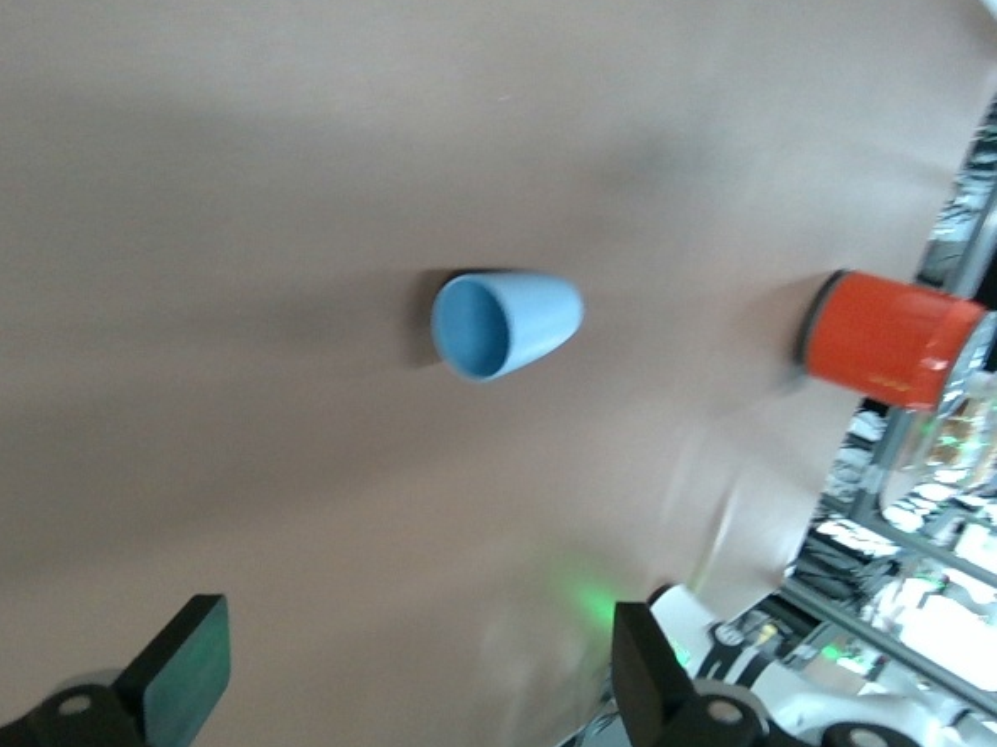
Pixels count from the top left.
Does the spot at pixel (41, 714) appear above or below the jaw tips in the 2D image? Below
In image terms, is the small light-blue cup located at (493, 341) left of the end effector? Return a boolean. False
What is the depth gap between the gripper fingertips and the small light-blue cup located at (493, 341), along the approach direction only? Roughly 36.2 cm
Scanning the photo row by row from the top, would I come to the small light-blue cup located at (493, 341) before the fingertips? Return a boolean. True
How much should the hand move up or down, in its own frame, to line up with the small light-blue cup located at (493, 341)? Up: 6.9 cm
